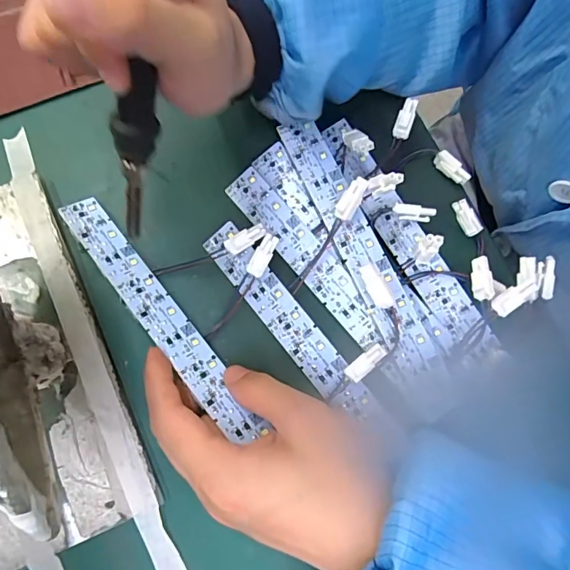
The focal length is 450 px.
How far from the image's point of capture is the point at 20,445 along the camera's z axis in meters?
0.215

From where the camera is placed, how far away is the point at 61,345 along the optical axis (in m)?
0.269

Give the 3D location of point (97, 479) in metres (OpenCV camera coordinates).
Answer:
(-0.107, 0.111, 0.259)

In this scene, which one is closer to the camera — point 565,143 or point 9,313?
point 9,313

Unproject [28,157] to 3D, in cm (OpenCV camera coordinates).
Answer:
(-17.1, -8.5, 30.4)

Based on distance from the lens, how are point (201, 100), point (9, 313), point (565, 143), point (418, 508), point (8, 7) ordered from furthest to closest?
point (8, 7)
point (565, 143)
point (9, 313)
point (201, 100)
point (418, 508)

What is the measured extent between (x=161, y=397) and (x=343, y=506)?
0.326ft

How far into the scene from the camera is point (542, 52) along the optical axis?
0.316 metres

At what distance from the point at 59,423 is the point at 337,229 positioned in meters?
0.200

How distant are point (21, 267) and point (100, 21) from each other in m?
0.179

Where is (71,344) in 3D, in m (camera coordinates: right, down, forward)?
(-0.129, 0.036, 0.274)

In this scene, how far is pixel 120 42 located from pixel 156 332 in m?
0.150

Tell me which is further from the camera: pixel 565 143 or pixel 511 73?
pixel 511 73

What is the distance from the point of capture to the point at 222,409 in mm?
249

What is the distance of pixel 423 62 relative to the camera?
12.37 inches

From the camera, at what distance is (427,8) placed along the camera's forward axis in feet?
0.966

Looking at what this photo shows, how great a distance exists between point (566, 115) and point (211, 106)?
0.717 feet

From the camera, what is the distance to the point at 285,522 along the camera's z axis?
0.658ft

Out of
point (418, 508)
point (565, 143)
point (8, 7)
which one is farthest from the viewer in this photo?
point (8, 7)

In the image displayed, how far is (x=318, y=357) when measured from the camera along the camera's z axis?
273mm

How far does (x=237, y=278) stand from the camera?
284mm

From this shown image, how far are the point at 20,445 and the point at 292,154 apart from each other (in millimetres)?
219

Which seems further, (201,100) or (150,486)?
(150,486)
